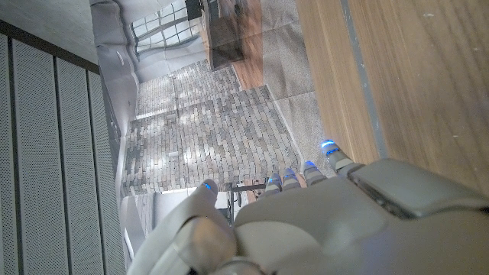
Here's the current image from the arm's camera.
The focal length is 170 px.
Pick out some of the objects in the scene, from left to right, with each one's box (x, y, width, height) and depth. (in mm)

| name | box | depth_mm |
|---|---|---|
| gray perforated panel | [57, 59, 46, 215] | 1158 |
| gray perforated panel | [89, 73, 36, 201] | 1310 |
| window | [132, 0, 67, 53] | 650 |

